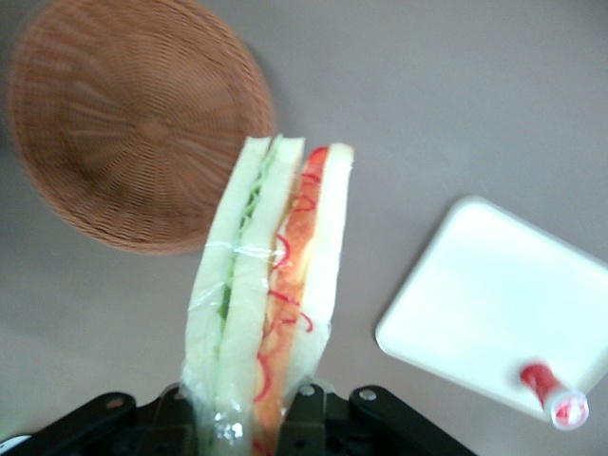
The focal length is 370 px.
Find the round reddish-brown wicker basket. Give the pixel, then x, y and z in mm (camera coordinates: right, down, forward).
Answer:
(133, 114), at (-212, -145, 448)

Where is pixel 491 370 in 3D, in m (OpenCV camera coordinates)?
(0.299, 0.221, 0.591)

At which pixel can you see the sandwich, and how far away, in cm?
[271,285], 12.8 cm

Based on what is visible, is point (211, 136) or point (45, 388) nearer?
point (211, 136)

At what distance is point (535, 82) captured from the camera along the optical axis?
0.46 m

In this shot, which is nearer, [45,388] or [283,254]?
[283,254]

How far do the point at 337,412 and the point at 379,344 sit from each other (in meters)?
0.48

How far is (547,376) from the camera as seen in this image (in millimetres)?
565

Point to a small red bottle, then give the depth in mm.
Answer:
(553, 394), 535 mm

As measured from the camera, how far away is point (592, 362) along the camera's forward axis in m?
0.60

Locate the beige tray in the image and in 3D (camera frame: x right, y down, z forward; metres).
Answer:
(475, 304), at (0.254, 0.108, 0.553)

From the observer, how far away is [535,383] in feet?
1.87

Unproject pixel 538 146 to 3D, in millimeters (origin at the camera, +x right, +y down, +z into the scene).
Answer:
(308, -114, 486)

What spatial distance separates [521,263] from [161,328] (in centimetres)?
53.9

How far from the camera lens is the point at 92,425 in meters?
0.10

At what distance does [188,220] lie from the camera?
47.8 centimetres

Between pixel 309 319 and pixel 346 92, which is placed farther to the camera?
pixel 346 92

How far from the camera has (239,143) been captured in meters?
0.46

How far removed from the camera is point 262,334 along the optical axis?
0.12m

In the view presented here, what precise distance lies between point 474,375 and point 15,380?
0.72 metres

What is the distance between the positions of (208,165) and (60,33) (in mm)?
201
